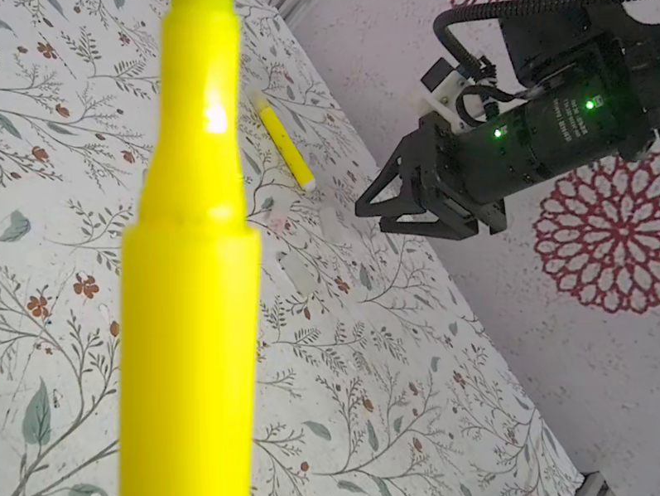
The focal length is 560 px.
The spot at pixel (256, 85) has a depth from the camera of 65 cm.
The 3D distance between the spot at pixel (625, 166) and the spot at pixel (422, 256) comes to 23 cm.
The spot at pixel (638, 196) lies at a distance from the spot at pixel (313, 264) of about 40 cm.
Looking through the camera, the spot at pixel (117, 190) is about 36 cm away.
From the look of it, the spot at pixel (584, 151) is 45 cm from the camera.
The spot at pixel (625, 166) appears at a camera distance of 73 cm.
In this image, the depth of the spot at pixel (313, 264) is roughly 52 cm.
The distance between the lens and the spot at pixel (638, 196) is 72 cm.
